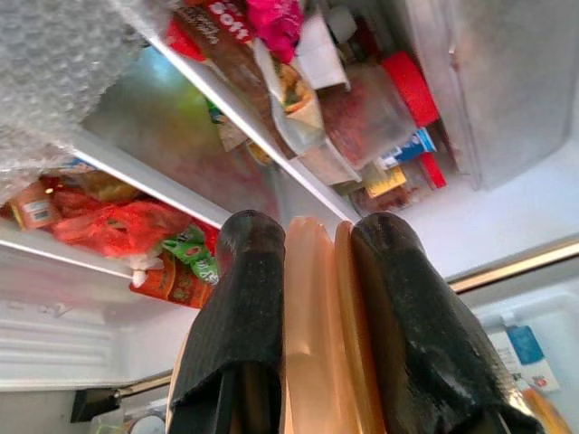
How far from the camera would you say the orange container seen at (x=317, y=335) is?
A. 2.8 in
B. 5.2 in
A
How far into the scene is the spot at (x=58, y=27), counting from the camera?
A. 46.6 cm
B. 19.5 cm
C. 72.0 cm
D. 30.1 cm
B
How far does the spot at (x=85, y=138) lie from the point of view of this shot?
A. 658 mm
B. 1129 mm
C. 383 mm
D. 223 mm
C
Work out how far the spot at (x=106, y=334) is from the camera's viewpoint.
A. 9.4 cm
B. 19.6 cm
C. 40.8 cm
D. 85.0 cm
D
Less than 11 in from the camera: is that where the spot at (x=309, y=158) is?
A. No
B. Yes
A
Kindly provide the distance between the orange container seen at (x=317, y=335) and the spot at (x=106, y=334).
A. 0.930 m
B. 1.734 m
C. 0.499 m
A
